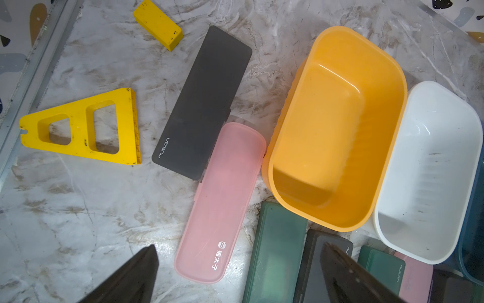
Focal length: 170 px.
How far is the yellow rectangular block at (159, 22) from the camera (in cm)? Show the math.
Actual span ~ 3.3 cm
Edges: (150, 33), (166, 15)
Span in pixels = sqrt((166 - 150)**2 + (33 - 15)**2) = 24 px
Depth = focal length * actual span / span in pixels = 170 * 3.3 / 24 = 23.4 cm
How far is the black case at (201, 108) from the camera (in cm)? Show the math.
Actual span ~ 19.4 cm
Edges: (174, 171), (234, 37)
Span in pixels = sqrt((234 - 174)**2 + (171 - 37)**2) = 147 px
Depth = focal length * actual span / span in pixels = 170 * 19.4 / 147 = 22.4 cm
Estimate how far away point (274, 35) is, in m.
0.281
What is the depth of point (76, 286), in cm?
22.0
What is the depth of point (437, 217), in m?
0.285
